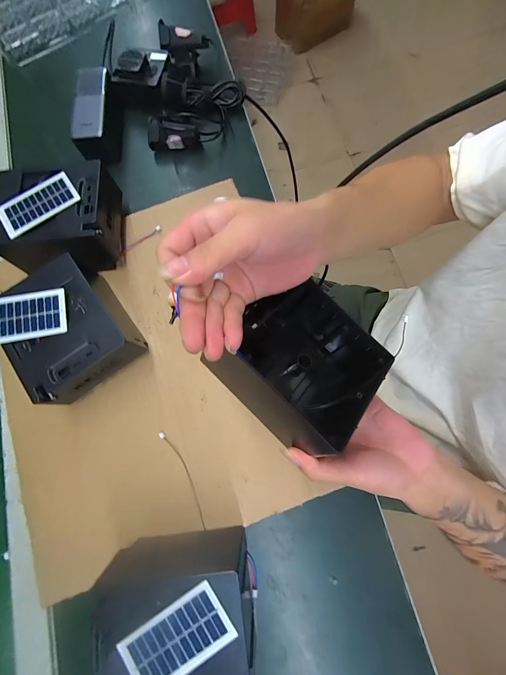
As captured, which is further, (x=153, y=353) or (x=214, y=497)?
(x=153, y=353)

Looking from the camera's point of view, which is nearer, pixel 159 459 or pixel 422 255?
pixel 159 459

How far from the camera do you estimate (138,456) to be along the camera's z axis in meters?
0.332

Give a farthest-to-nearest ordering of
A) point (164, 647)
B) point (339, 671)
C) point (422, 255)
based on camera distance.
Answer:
point (422, 255)
point (339, 671)
point (164, 647)

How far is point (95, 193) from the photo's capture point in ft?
1.125

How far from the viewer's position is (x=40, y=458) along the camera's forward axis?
1.068 feet

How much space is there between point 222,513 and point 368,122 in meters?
2.041

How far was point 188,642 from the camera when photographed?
233 mm

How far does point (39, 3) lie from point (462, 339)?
0.954m

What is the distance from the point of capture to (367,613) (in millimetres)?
302

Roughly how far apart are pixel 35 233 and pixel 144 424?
0.269 meters

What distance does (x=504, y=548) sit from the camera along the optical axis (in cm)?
28.8

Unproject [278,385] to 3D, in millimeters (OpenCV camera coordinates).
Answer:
(27, 54, 300)

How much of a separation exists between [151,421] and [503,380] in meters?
0.413

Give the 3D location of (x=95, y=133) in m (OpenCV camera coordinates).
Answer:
(-0.230, -0.297, 0.393)

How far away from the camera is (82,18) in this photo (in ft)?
1.658

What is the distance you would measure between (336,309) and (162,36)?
53.8 centimetres

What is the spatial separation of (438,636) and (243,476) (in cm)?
127.9

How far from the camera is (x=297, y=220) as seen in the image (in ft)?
0.593

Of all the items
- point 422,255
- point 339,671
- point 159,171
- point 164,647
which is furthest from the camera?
point 422,255

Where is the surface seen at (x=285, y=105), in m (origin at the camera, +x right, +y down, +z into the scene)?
(0.165, -1.215, 1.433)

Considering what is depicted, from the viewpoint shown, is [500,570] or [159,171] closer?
[500,570]

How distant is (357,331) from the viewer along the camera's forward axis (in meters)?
0.275
